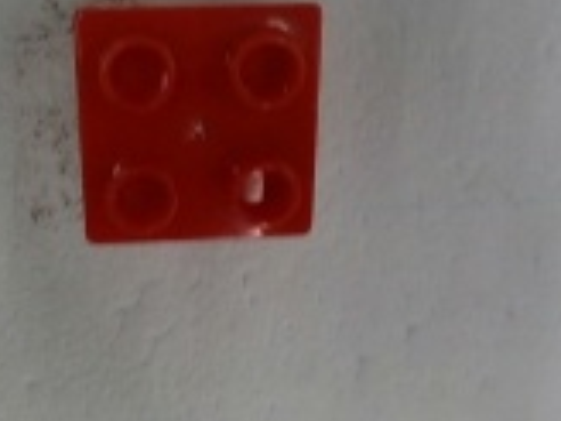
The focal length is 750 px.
camera to the red brick at (200, 121) distance pls
If something is missing from the image, reply 'absent'.
Answer:
117 millimeters
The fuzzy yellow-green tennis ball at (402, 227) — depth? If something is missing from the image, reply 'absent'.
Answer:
absent
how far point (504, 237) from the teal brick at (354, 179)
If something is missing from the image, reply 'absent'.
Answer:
absent
How far is point (278, 374) from me, looking through this camera?
Answer:
157 millimeters
